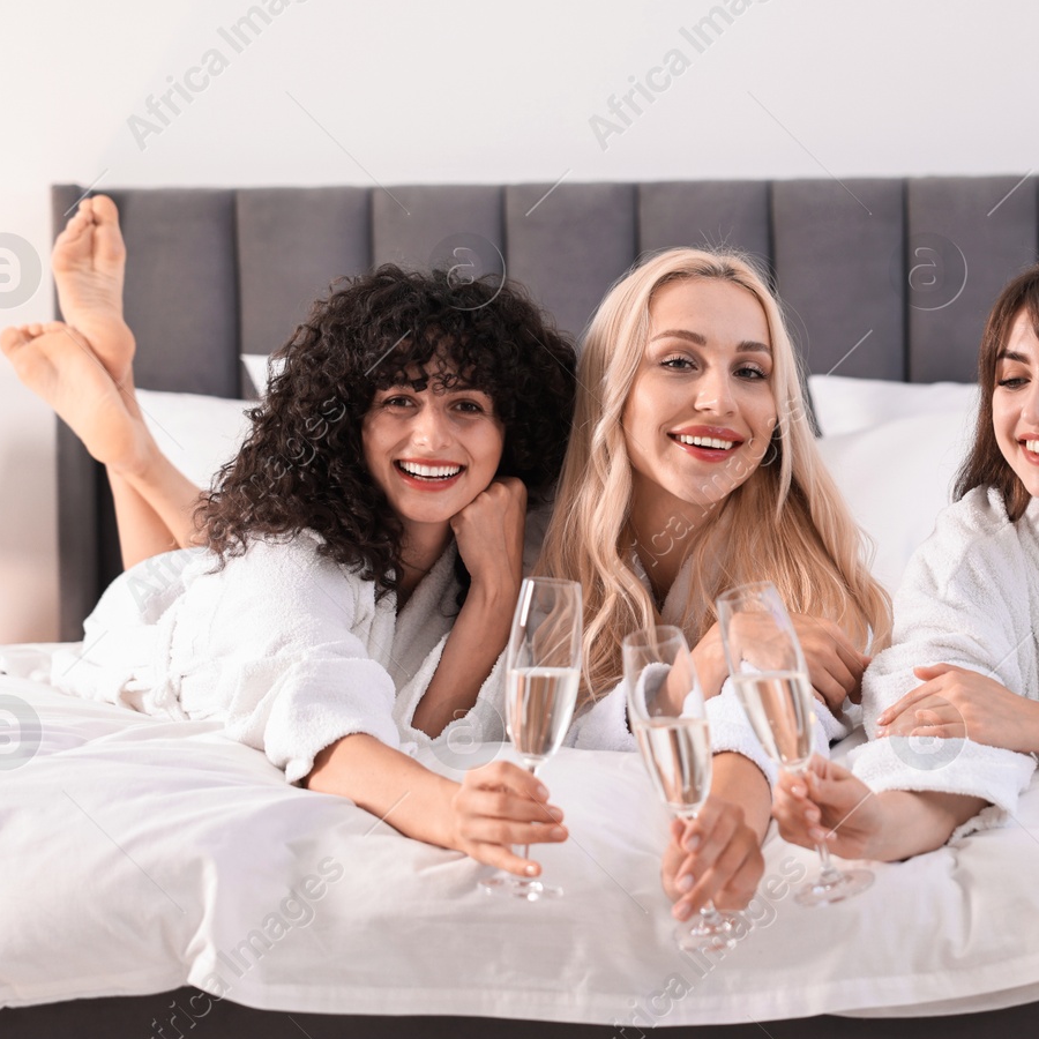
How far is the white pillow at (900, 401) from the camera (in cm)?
259.4
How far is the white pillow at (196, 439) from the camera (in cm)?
257.6
